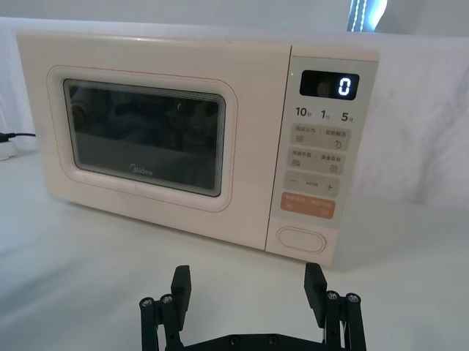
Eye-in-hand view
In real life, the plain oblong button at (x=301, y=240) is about 2.2 inches long.
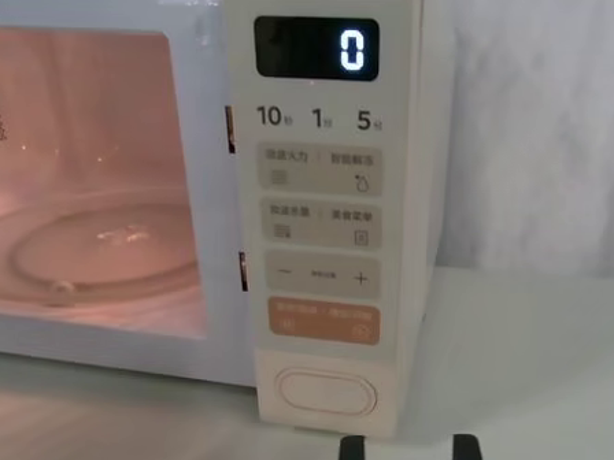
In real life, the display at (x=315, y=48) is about 2.0 inches long.
